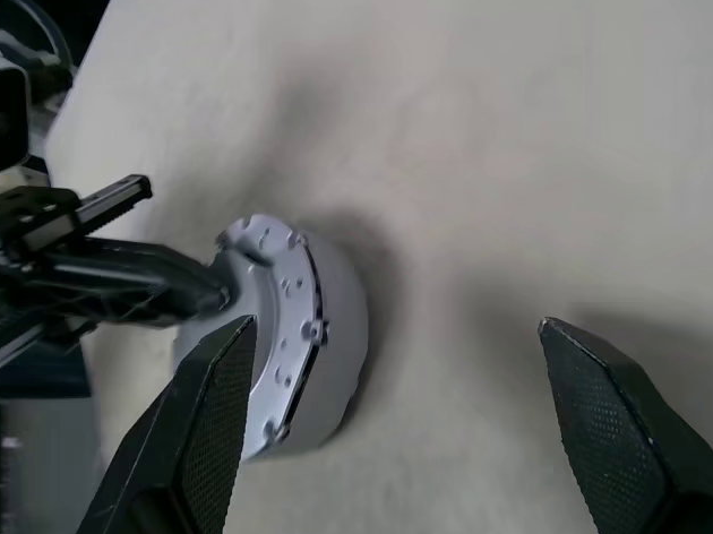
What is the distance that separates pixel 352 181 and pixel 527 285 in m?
0.092

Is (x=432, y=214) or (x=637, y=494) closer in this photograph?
(x=637, y=494)

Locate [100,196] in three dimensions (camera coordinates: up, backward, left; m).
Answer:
(0.031, -0.192, 0.113)

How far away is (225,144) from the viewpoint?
27.0 cm

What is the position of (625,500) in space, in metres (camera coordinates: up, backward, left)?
(-0.036, -0.069, -0.042)

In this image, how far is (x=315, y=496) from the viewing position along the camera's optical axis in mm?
161

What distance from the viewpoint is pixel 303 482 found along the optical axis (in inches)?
6.50

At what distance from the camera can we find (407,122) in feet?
0.609

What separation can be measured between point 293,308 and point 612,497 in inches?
3.95

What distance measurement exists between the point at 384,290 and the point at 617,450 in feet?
0.335

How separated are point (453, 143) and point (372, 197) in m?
0.039

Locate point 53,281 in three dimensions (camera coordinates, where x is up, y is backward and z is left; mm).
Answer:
(-5, -168, 117)

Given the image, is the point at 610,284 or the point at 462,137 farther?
the point at 462,137

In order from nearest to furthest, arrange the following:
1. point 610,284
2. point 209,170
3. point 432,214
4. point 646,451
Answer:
point 646,451
point 610,284
point 432,214
point 209,170

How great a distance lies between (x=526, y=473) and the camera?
0.396ft

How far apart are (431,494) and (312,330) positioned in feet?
0.204

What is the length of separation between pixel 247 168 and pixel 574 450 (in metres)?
0.214

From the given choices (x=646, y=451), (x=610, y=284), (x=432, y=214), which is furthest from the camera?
(x=432, y=214)

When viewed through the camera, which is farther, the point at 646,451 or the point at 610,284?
the point at 610,284

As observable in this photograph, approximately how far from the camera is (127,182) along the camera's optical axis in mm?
203

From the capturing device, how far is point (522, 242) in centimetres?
13.7

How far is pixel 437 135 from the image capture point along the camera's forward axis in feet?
0.568

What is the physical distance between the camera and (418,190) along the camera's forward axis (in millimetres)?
170
